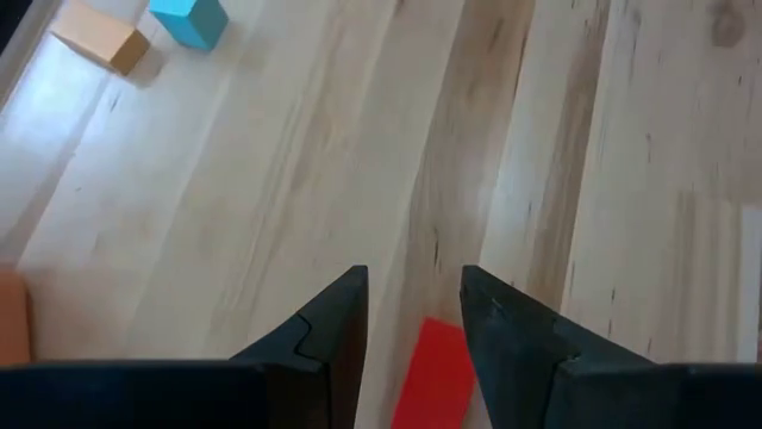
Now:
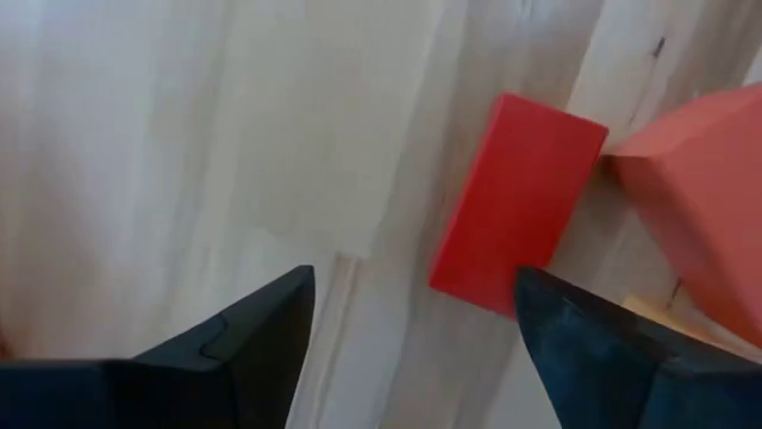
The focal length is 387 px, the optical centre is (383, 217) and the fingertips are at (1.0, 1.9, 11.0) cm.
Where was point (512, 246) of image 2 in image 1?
[434, 424]
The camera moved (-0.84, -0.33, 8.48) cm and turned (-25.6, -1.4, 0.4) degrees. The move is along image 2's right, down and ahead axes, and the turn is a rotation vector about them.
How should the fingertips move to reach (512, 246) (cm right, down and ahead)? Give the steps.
Same point in image 1: (434, 424)
Lens distortion: small
Without the rotation = (434, 424) rotated by (25.6, 1.4, -0.4) degrees = (438, 234)
Disparity in x = 438 - 512 = -74 px
Pixels from centre = 438 - 383 = 55 px
Depth = (focal length * move right - pixels from centre * move ahead) / disparity = (387 * (-0.84) - 55 * 8.48) / (-74) = (-325.08 - 466.4) / (-74) = -791.48 / (-74) = 10.7 cm
Right of the camera = (x - centre x) * depth / focal length = (512 - 383) * 10.7 / 387 = 3.6 cm
Down from the camera = (y - centre y) * depth / focal length = (246 - 217) * 10.7 / 387 = 0.8 cm
Offset = (right, down, depth) - fingertips = (3.6, 0.8, 10.7) - (1.0, 1.9, 11.0) = (2.6, -1.1, -0.3) cm
If I closed now, would that point be between the fingertips? maybe
